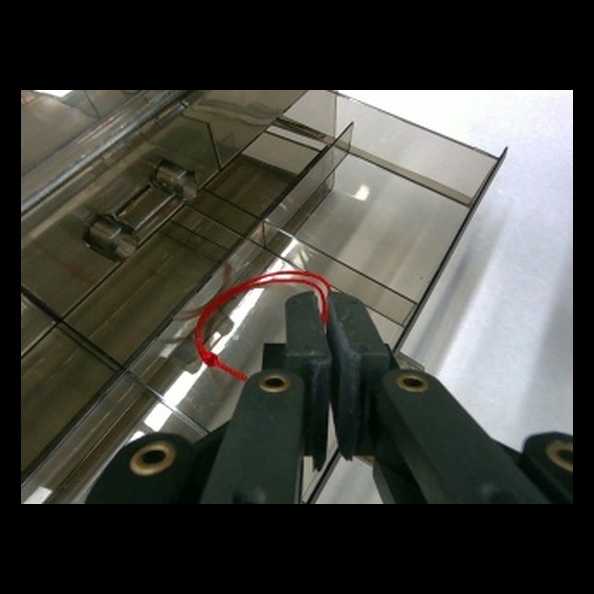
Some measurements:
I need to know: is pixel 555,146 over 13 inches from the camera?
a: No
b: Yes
a

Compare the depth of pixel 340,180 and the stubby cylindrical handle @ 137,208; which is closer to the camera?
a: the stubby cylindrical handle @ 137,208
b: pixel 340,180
a

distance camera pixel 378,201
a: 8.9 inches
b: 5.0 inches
a

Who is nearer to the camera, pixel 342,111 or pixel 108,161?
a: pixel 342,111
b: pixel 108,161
b

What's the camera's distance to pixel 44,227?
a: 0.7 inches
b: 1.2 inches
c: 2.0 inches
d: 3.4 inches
d

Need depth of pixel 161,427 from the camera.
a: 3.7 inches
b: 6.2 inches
b

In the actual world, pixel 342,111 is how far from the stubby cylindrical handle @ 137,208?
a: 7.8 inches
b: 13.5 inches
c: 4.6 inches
c

